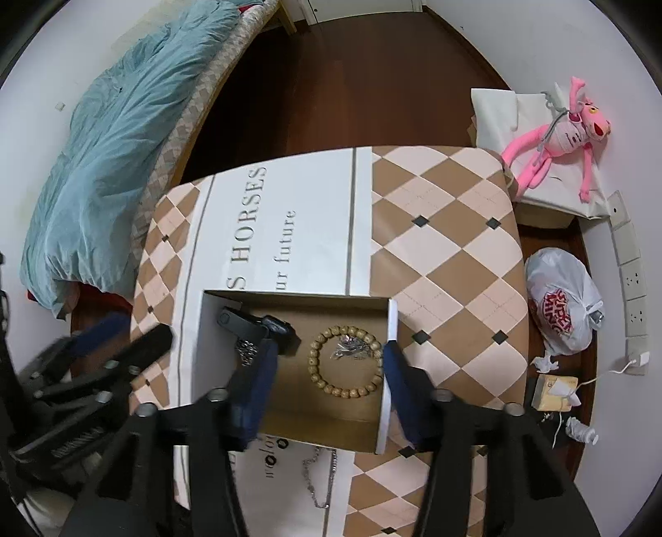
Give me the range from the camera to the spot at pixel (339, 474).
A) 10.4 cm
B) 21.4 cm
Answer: B)
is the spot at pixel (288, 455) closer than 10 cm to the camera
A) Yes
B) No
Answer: B)
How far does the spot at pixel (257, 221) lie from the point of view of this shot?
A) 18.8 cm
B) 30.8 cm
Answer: B)
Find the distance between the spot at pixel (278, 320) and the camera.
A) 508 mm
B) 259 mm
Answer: B)
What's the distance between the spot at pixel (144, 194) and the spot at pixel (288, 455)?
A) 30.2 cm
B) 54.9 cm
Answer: B)
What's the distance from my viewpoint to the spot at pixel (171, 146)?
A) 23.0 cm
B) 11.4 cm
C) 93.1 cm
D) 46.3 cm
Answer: D)
